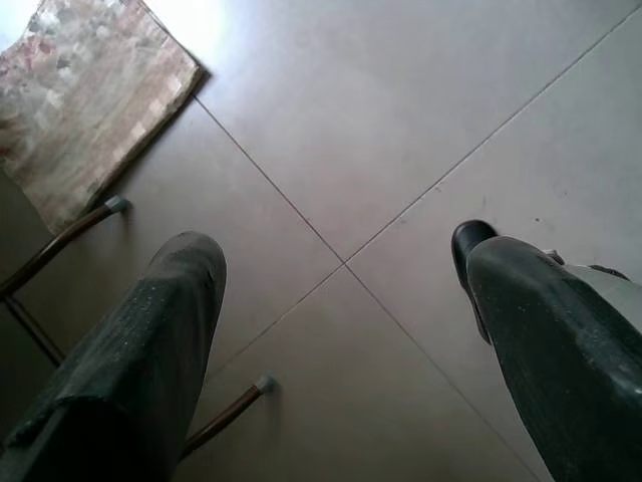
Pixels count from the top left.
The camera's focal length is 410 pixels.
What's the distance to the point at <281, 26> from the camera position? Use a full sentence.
From the lens, the point at <281, 26> is about 62.3 centimeters away.
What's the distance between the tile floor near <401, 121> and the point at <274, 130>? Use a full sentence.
The distance of the tile floor near <401, 121> from the point at <274, 130> is about 20.4 centimeters.
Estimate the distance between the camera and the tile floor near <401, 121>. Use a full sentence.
The camera's distance to the tile floor near <401, 121> comes out to 61.5 centimeters.
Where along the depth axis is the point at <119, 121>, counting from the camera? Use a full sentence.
The estimated depth of the point at <119, 121> from the camera is 69.6 centimeters.
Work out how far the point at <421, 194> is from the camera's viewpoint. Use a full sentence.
The point at <421, 194> appears at a camera distance of 62.8 centimeters.
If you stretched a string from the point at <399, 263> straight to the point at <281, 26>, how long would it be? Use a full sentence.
The Euclidean distance from the point at <399, 263> to the point at <281, 26> measures 41.7 centimeters.
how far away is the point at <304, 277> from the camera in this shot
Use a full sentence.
Measured from the camera, the point at <304, 277> is 68.9 centimeters away.
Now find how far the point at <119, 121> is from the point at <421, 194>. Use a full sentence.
A string stretched from the point at <421, 194> to the point at <119, 121> would measure 53.1 centimeters.
